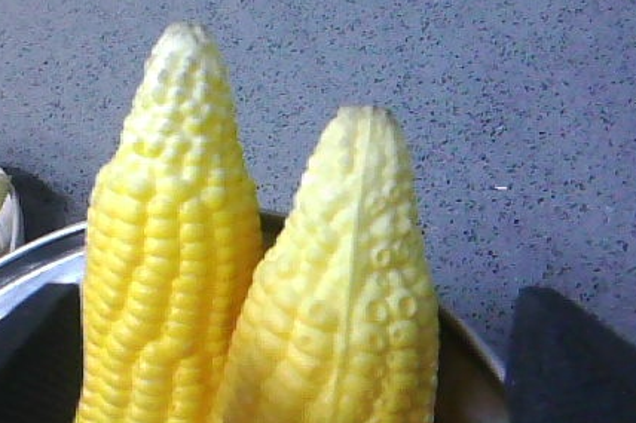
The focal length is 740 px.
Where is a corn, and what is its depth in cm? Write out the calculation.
Location: (323, 411)
Edges: (239, 316), (437, 339)
Size in the image = √((437 - 239)² + (339 - 316)²) = 199 px
Physical size ≈ 4.0 cm
Depth = focal length · physical size / size in the image = 740 · 4.0 / 199 = 14.9 cm
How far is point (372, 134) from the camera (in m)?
0.14
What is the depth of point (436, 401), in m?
0.16
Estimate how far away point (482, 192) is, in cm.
34.2
